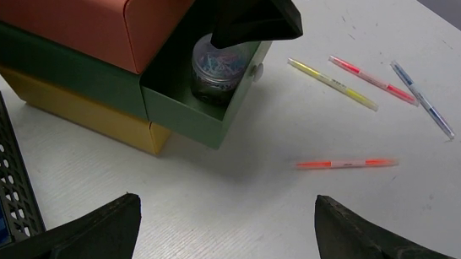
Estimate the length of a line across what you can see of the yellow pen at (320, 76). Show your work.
Real size: about 15.5 cm
Edges: (288, 58), (377, 108)
Size in the image = sqrt((377 - 288)^2 + (108 - 58)^2) = 102 px
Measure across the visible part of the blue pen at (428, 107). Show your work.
Real size: about 15.4 cm
Edges: (391, 62), (453, 137)
Size in the image = sqrt((453 - 391)^2 + (137 - 62)^2) = 97 px
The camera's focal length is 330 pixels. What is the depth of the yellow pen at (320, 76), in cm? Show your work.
Distance = focal length * real size / size in the image = 330 * 15.5 / 102 = 50.1 cm
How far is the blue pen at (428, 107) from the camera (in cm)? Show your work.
Distance = focal length * real size / size in the image = 330 * 15.4 / 97 = 52.4 cm
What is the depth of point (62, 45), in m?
0.292
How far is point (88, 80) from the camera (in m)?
0.312
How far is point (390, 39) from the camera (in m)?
0.568
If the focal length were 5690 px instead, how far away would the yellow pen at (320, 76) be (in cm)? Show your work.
Distance = focal length * real size / size in the image = 5690 * 15.5 / 102 = 864.7 cm
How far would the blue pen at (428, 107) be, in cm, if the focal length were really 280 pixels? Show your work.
Distance = focal length * real size / size in the image = 280 * 15.4 / 97 = 44.5 cm
